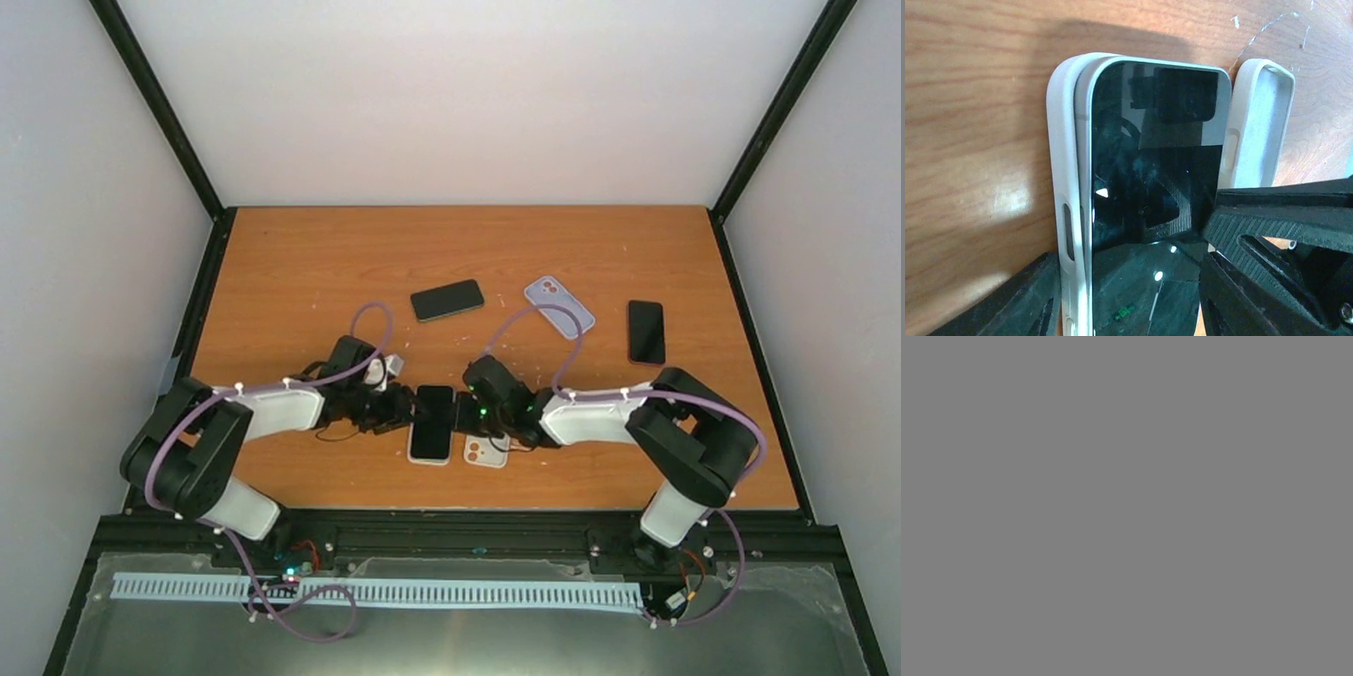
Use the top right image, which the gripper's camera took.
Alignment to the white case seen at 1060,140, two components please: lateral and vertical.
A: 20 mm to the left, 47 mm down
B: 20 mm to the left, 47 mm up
B: 20 mm to the left, 47 mm up
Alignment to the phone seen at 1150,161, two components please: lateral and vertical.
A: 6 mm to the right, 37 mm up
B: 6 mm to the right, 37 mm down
A: 6 mm to the right, 37 mm up
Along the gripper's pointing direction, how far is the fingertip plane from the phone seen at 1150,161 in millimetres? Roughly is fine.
9 mm
